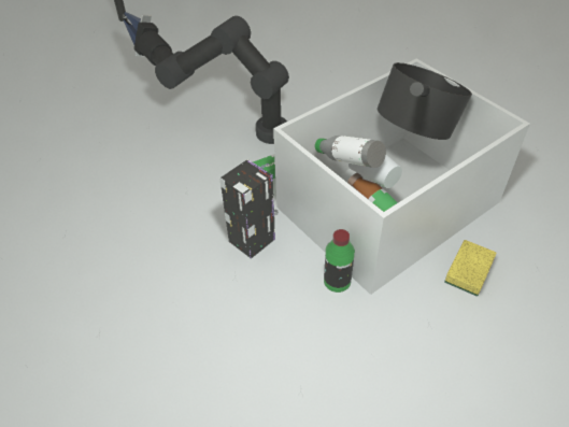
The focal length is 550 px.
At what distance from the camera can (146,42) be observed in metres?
1.32

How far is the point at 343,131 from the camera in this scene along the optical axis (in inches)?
47.15

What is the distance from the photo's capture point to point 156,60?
1.31 metres

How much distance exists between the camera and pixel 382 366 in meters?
0.95

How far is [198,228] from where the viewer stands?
3.886 ft

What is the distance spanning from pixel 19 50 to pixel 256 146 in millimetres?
864

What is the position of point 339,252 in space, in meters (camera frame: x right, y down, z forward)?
(0.099, 0.070, 0.987)

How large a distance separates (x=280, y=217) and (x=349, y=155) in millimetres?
257

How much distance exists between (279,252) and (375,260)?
23.3 cm

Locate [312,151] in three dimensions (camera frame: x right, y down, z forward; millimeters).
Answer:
(60, -132, 1167)

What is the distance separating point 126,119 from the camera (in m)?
1.45

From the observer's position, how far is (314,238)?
3.744ft

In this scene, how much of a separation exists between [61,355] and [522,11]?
1723 mm

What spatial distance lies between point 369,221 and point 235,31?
57.0 centimetres

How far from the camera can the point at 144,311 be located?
1044mm

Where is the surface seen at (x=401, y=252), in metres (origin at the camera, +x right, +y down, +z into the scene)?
(0.222, 0.073, 1.031)

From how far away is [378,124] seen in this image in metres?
1.27

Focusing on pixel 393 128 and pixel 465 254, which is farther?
pixel 393 128

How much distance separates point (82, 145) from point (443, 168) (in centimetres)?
88.4
